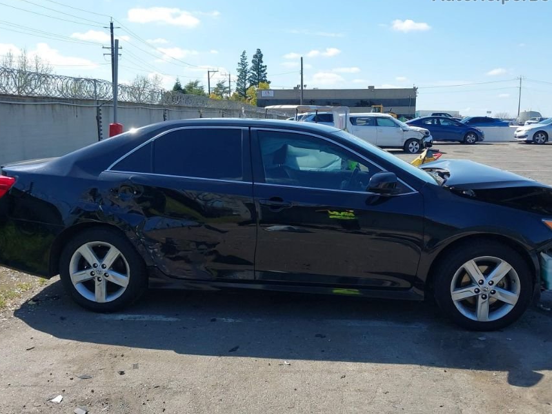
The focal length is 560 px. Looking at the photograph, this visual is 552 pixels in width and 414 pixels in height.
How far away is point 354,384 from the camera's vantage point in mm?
3654

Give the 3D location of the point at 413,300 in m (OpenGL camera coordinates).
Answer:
(1.19, -0.81, -4.80)

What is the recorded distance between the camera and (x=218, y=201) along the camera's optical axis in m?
4.64

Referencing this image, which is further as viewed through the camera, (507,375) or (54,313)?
(54,313)

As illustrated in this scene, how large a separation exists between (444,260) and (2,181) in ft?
12.7

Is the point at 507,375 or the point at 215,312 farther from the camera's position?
the point at 215,312

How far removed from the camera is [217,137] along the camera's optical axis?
16.0ft

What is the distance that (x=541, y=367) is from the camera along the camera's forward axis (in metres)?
3.89

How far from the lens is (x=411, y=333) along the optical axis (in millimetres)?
4476

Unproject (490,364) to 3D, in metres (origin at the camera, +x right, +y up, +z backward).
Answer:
(1.53, -1.13, -3.93)

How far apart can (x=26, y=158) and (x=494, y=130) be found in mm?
30922

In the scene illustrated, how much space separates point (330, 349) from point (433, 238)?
1203 millimetres

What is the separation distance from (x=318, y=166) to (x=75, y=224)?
2128mm

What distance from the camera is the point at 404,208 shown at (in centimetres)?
444

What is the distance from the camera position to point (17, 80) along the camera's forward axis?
1128 cm

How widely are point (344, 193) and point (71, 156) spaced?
2.44m

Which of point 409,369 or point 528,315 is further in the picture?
point 528,315

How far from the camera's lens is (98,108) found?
50.5ft

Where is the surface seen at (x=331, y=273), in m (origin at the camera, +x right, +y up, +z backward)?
(0.46, -0.54, -4.54)

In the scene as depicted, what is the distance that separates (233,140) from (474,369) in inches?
104

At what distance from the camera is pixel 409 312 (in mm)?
4934
